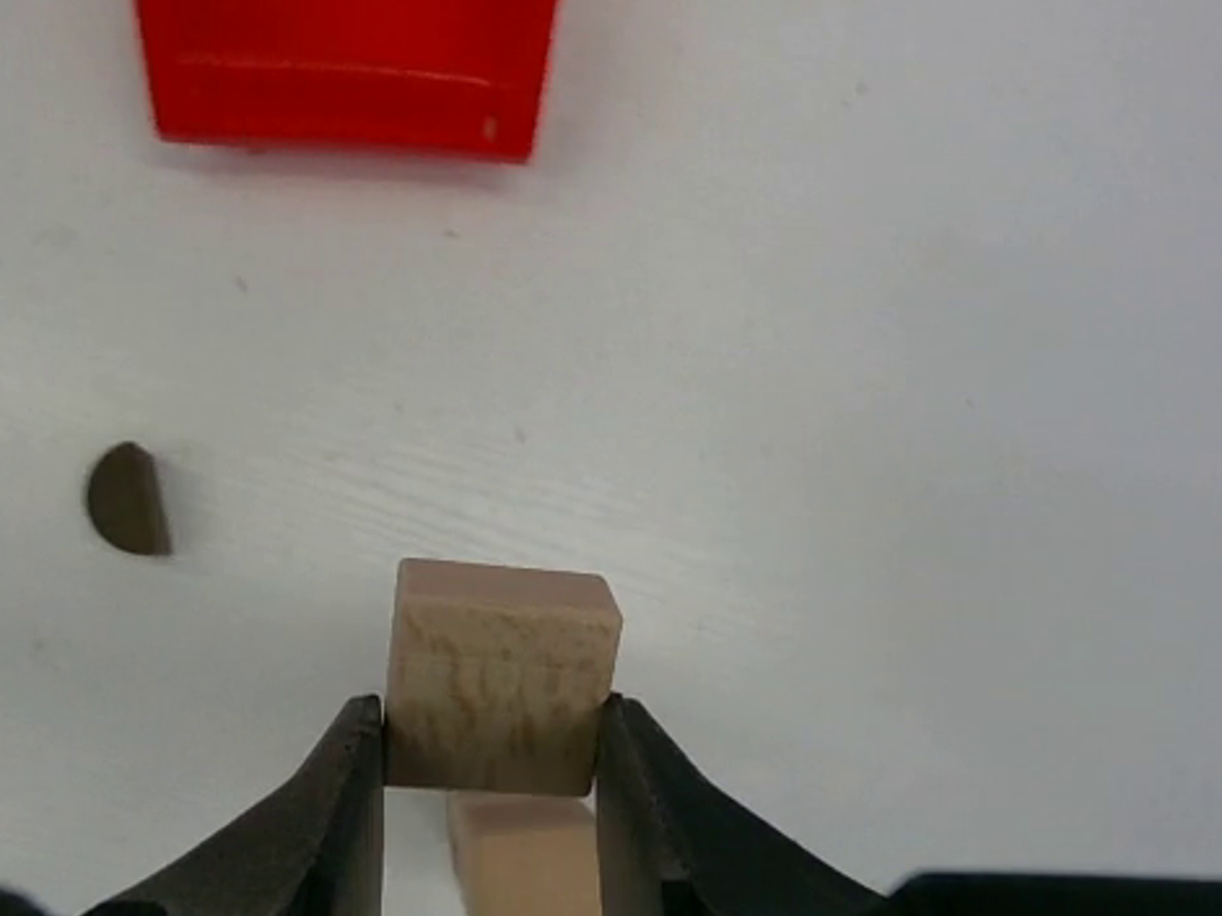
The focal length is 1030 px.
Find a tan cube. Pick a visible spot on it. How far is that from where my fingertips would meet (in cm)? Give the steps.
Where the fingertips would meet: pixel (501, 697), depth ~ 14.9 cm
Tan cube: pixel (504, 650), depth ~ 14.0 cm
Forward = object depth - fingertip depth = 14.0 - 14.9 = -0.9 cm
Right of the fingertips ~ 0.0 cm
Down from the fingertips ~ -0.8 cm
Straight-line distance = sqrt(forward**2 + right**2 + down**2) = sqrt((-0.9)**2 + 0.0**2 + (-0.8)**2) = 1.2 cm
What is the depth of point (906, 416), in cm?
37.4
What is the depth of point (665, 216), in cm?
36.0
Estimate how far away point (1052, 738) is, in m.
0.382
